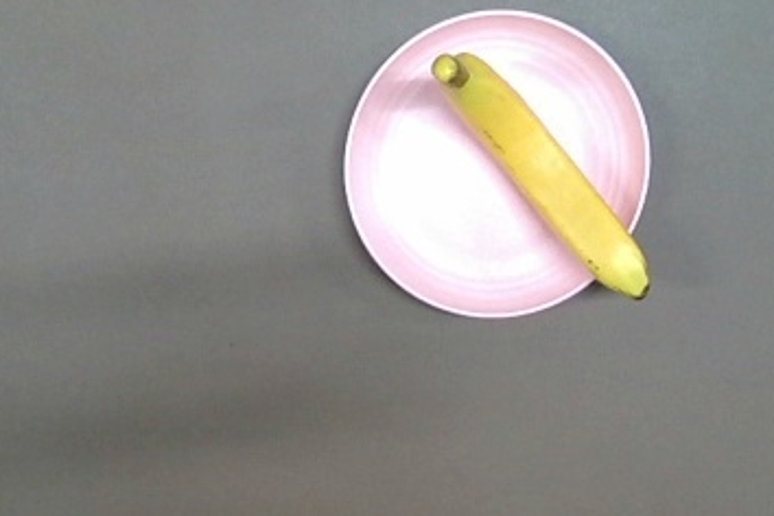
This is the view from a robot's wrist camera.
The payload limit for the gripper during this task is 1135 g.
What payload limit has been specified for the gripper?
1135 g
How long is the yellow banana @ (541,171) please? Tell me briefly.
Roughly 19.3 centimetres at its longest.
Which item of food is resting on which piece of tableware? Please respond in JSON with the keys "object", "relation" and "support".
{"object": "banana", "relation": "on", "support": "plate"}
Measure the width of the yellow banana @ (541,171) from the image. Tell me briefly.
Roughly 3.7 centimetres.
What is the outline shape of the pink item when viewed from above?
Round
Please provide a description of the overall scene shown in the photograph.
A single yellow banana lies diagonally across a round, pale pink plate. The plate rests on a plain grey surface, most of which is empty.
